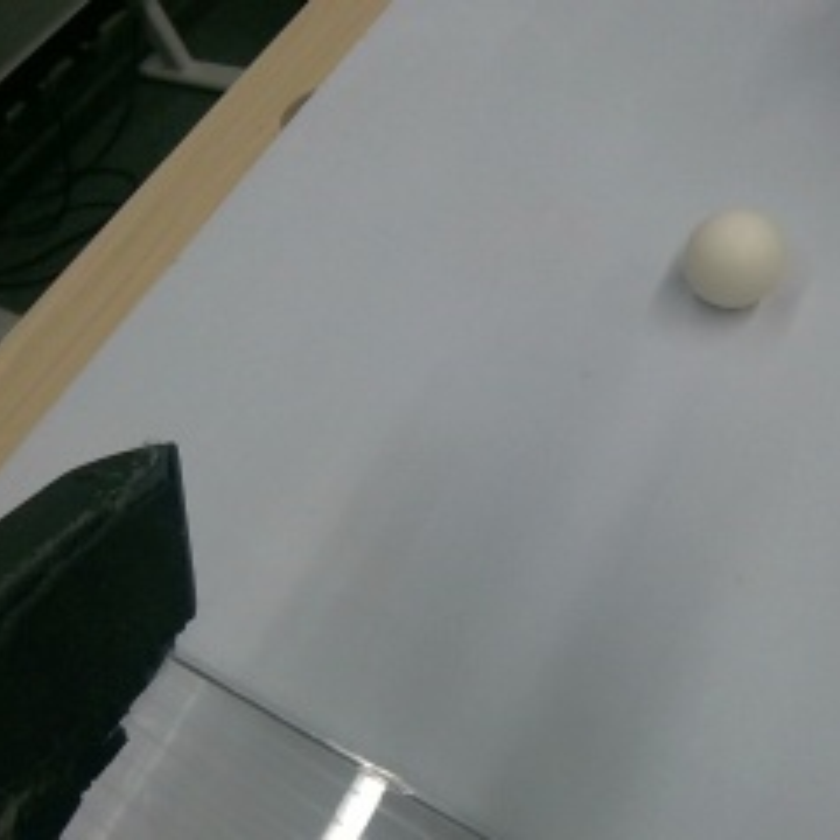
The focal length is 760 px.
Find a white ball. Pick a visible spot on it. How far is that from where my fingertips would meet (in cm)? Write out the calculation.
Where the fingertips would meet: pixel (558, 470), depth ≈ 11.4 cm
White ball: pixel (733, 253), depth ≈ 30.1 cm
Ahead = object depth − fingertip depth = 30.1 − 11.4 = 18.7 cm
Right of the fingertips ≈ 8.5 cm
Down from the fingertips ≈ -7.4 cm
Total distance = √(ahead² + right² + down²) = √(18.7² + 8.5² + (-7.4)²) = 21.8 cm
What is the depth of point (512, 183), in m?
0.407
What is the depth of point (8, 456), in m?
0.402
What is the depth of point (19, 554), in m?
0.064
